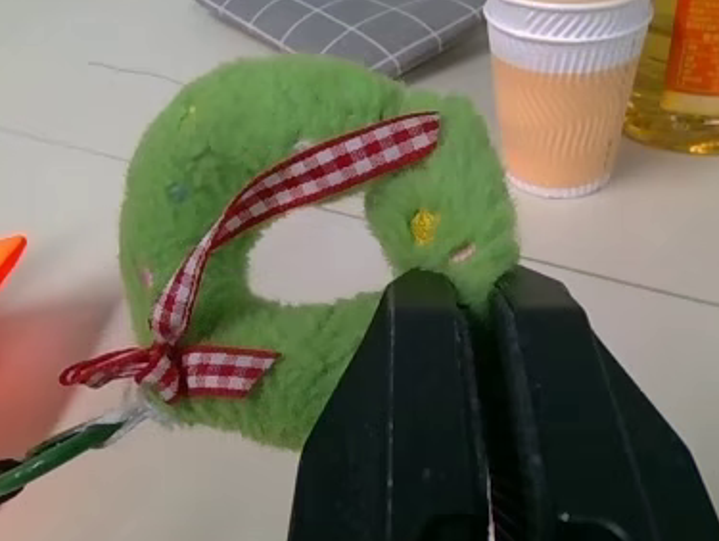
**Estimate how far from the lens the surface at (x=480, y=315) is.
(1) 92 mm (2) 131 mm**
1

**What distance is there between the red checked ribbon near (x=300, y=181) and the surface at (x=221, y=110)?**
16 mm.

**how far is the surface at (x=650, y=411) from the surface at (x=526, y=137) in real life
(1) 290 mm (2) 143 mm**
1

